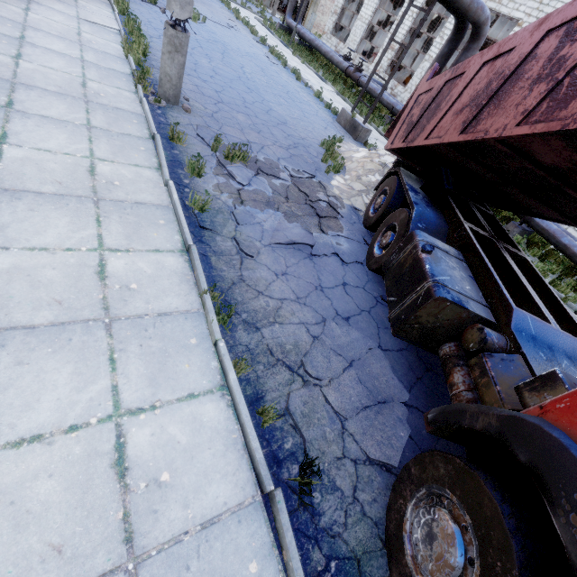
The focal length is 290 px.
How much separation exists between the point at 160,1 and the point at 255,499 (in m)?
19.8

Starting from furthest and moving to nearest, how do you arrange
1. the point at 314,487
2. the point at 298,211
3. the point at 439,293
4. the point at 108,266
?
the point at 298,211, the point at 108,266, the point at 439,293, the point at 314,487

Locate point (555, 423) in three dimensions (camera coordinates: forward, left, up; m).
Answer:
(1.77, -1.64, -0.83)

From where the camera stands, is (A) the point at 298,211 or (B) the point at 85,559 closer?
(B) the point at 85,559

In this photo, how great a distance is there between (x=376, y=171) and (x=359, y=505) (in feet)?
26.7

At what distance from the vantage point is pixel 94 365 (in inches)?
104

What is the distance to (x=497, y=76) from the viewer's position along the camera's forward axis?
381 centimetres

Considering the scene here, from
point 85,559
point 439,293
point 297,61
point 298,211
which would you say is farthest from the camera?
point 297,61

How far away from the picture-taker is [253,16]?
25.7 meters

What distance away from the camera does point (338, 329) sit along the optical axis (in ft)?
13.9

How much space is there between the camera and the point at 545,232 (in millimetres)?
11664

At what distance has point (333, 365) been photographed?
12.5ft

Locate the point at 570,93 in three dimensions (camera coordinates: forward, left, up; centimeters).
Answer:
(264, -257, 178)

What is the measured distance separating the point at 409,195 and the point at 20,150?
19.4 ft

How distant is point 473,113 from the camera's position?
156 inches

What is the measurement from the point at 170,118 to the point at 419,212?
5.63 meters

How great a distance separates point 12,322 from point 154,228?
1.95 meters

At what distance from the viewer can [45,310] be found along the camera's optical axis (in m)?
2.76

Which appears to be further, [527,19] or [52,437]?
[527,19]

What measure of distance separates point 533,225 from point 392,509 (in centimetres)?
1389

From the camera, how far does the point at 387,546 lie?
261 centimetres

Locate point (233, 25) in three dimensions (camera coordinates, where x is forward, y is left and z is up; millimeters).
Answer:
(17812, 3368, 16226)

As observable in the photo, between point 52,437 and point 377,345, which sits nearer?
point 52,437
